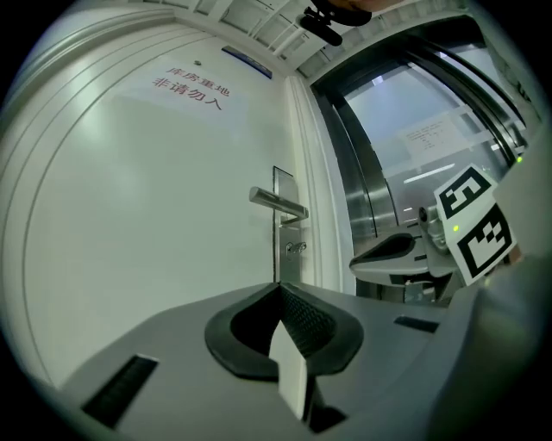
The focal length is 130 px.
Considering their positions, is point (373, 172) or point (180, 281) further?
point (373, 172)

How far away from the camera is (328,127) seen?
0.671 meters

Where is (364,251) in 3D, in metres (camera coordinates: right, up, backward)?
(0.127, -0.047, -0.167)

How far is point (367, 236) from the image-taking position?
45.8 cm

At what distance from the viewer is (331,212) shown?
0.353 metres

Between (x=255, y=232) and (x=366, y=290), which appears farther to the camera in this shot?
(x=366, y=290)

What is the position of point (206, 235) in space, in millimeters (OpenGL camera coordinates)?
(-106, -23, -180)

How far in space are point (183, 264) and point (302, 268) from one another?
0.240 metres

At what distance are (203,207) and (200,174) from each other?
0.057 metres

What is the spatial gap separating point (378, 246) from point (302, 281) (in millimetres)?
181

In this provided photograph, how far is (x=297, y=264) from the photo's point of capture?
0.913 ft

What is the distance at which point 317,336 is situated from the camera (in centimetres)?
6.1

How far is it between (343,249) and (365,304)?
35.0 centimetres

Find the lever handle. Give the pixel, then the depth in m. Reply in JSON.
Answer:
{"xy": [279, 202], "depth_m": 0.202}

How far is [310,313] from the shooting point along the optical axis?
69mm

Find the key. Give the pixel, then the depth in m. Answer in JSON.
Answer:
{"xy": [297, 249], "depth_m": 0.285}

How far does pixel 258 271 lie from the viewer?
0.222m

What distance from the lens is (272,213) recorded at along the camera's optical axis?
0.900 feet

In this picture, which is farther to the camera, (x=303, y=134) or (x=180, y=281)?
(x=303, y=134)
